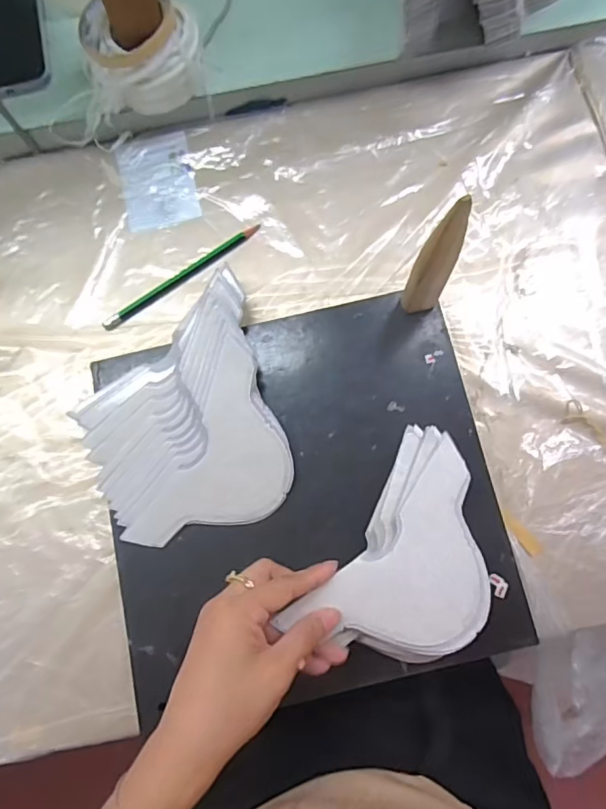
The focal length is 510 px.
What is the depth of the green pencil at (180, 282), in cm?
47.1
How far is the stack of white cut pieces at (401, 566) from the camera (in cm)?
35.4
